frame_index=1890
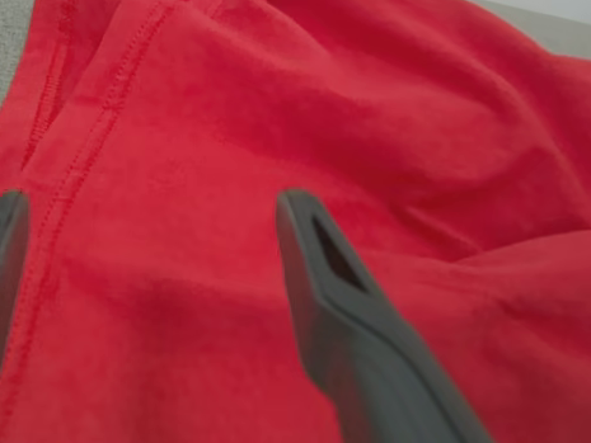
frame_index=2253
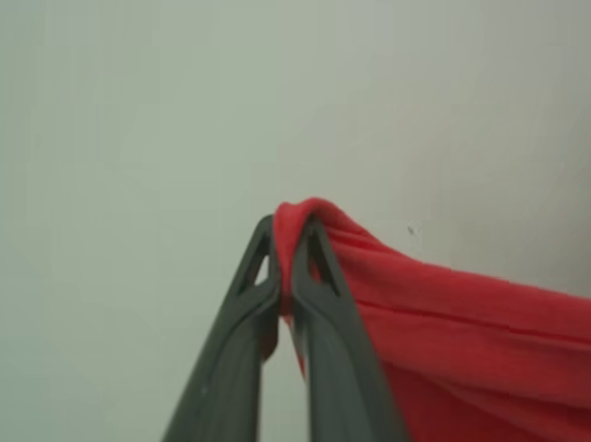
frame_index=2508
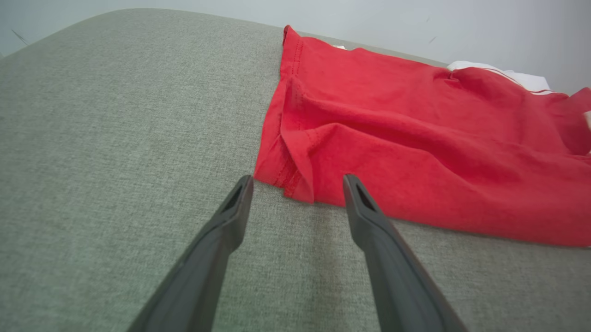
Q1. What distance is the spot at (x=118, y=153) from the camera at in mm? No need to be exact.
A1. 136 mm.

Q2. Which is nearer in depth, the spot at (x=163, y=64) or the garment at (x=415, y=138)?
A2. The garment at (x=415, y=138).

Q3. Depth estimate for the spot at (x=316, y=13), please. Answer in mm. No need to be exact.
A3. 488 mm.

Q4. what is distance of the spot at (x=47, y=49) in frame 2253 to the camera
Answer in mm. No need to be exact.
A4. 375 mm.

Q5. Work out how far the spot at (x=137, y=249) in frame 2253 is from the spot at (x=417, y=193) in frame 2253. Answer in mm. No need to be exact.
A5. 264 mm.

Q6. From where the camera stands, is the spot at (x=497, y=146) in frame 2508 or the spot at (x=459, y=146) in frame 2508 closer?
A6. The spot at (x=459, y=146) in frame 2508.

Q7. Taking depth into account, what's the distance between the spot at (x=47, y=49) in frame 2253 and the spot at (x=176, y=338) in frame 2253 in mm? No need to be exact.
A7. 289 mm.

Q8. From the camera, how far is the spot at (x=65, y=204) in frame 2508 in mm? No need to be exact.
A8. 115 mm.

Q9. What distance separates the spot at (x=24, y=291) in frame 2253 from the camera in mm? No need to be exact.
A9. 395 mm.

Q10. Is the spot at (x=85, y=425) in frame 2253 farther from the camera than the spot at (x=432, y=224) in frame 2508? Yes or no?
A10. Yes.

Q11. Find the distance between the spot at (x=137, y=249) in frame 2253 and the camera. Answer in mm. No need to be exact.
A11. 402 mm.

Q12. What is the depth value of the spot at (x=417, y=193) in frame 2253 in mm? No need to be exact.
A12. 420 mm.

